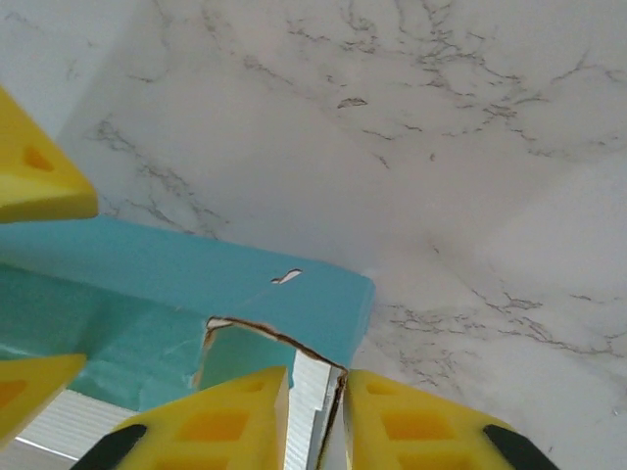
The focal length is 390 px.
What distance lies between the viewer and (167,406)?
0.231 feet

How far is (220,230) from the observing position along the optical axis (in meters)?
0.22

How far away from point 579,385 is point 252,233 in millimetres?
181

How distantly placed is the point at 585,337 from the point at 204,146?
0.712 ft

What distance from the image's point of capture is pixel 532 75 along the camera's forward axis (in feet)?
0.58

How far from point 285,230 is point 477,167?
102 mm

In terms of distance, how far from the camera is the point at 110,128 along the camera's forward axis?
224 millimetres

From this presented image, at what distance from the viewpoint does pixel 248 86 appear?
205 millimetres

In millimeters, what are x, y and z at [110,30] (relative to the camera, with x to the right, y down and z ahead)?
(-116, -119, 218)

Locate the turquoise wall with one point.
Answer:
[196,274]

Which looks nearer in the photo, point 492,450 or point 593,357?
point 492,450

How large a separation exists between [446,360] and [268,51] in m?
0.18

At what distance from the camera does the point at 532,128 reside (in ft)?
0.59

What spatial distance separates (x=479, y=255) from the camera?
19.0 cm

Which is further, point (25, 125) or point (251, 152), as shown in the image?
point (251, 152)

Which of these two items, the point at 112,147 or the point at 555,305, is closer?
the point at 555,305

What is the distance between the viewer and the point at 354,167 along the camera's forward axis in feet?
0.65

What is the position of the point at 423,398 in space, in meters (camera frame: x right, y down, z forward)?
(0.021, 0.031, 0.074)
